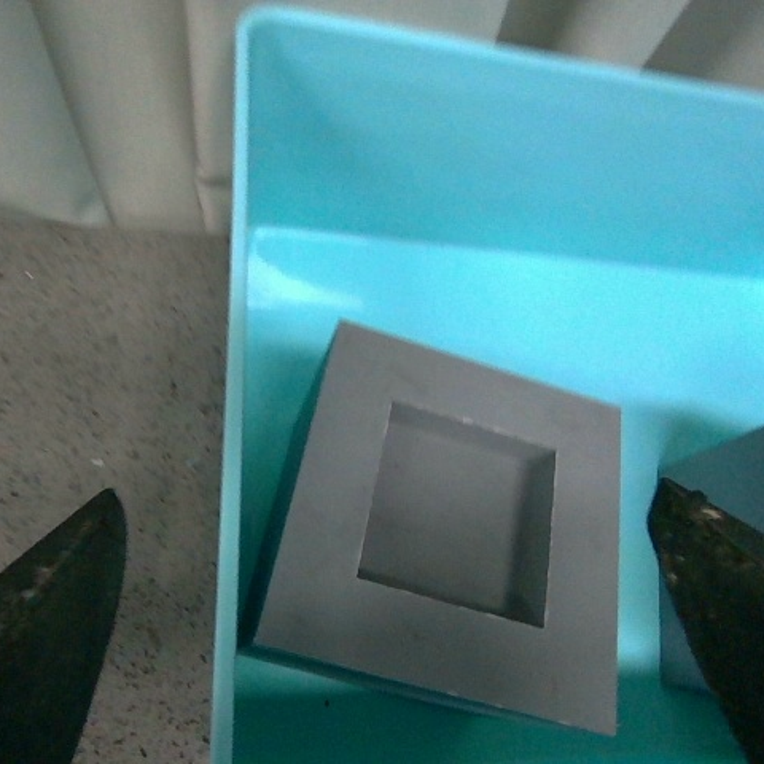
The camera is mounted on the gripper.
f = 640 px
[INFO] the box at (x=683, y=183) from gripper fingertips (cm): 25
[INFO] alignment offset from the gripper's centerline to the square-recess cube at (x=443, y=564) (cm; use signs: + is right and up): [2, -5]
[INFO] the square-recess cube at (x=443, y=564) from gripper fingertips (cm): 7
